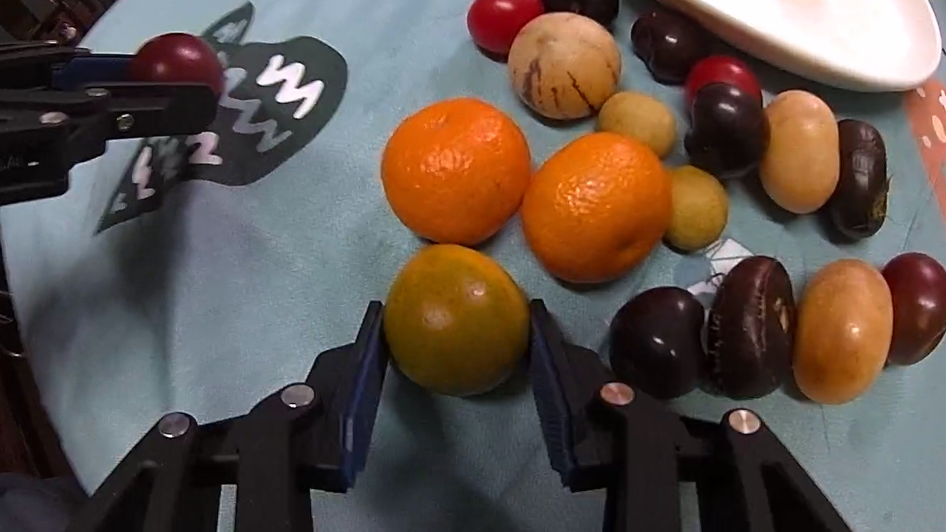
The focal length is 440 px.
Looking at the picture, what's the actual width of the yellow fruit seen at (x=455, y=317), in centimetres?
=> About 3.8 centimetres
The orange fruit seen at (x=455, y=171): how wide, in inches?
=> About 1.7 inches
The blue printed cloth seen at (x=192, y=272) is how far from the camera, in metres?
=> About 0.154 metres
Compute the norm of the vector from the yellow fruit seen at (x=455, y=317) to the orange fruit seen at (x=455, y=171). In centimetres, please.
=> About 3.9 centimetres
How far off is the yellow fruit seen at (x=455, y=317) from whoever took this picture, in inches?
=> About 4.0 inches
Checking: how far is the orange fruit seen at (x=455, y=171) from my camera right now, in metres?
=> About 0.117 metres
